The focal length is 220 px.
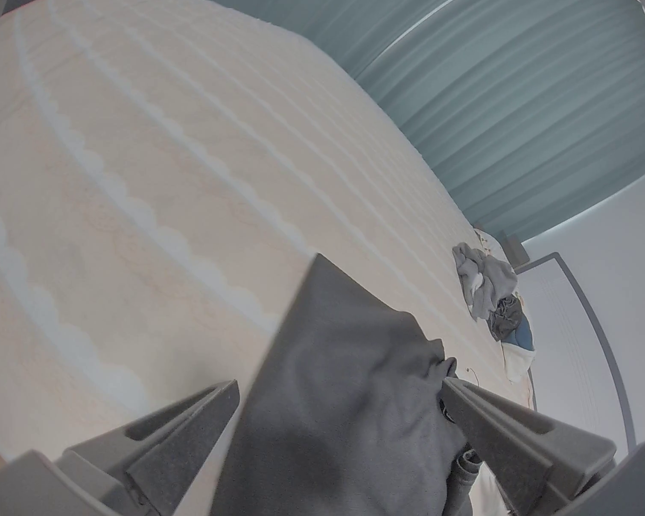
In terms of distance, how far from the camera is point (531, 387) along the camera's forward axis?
25.33 inches

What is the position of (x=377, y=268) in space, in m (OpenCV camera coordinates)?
(0.063, 0.011, 0.250)

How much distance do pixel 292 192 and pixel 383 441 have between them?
23.2 cm

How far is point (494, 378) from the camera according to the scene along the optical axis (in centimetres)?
37.6

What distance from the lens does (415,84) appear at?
1105 millimetres

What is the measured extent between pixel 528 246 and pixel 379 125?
5.037ft

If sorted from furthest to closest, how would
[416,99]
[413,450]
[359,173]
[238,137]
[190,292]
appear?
[416,99], [359,173], [238,137], [413,450], [190,292]

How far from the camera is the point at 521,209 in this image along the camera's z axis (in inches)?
48.76

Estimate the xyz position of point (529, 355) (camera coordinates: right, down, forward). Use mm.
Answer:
(606, 277, 445)

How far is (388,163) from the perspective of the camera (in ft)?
1.631

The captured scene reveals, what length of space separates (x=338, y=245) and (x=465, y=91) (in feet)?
5.018

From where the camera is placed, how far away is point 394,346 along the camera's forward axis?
186mm

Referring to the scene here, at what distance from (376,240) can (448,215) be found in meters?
0.627

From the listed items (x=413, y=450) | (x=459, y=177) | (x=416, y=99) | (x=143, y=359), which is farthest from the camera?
(x=459, y=177)

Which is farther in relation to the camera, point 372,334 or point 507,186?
point 507,186

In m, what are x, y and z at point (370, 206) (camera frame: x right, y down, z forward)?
(0.068, -0.074, 0.312)

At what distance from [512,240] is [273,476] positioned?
1.990m

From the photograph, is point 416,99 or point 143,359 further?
point 416,99

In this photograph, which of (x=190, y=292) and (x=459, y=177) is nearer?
(x=190, y=292)

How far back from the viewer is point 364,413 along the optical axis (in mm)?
136

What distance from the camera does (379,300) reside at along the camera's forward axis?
0.207 meters

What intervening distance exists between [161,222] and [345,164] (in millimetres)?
269

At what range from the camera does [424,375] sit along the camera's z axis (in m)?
0.194
